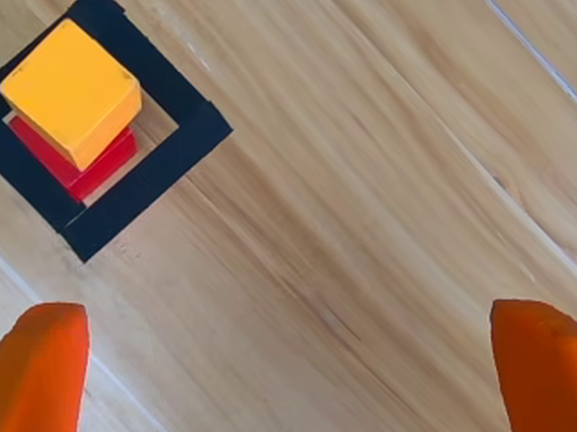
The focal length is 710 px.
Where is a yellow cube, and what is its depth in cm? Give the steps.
Pixel: (70, 88)
Endpoints: (31, 53), (117, 134)
Apparent size = sqrt((117 - 31)^2 + (134 - 53)^2) = 118 px
Real size: about 4.6 cm
Distance = focal length * real size / apparent size = 710 * 4.6 / 118 = 27.7 cm
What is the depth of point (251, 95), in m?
0.366
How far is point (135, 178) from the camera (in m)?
0.357
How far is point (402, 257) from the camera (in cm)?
37.1
